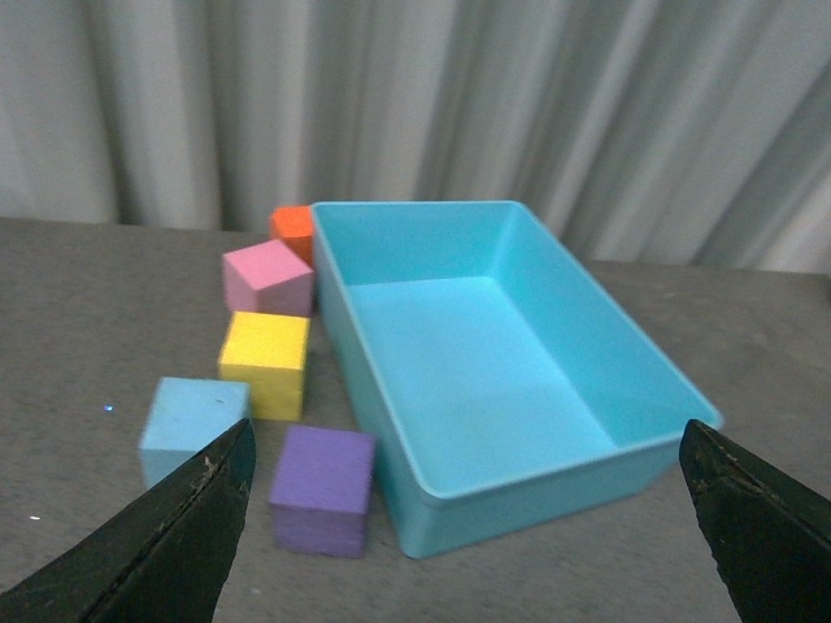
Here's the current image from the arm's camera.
range to the turquoise bin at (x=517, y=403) from gripper tips:
40.5 centimetres
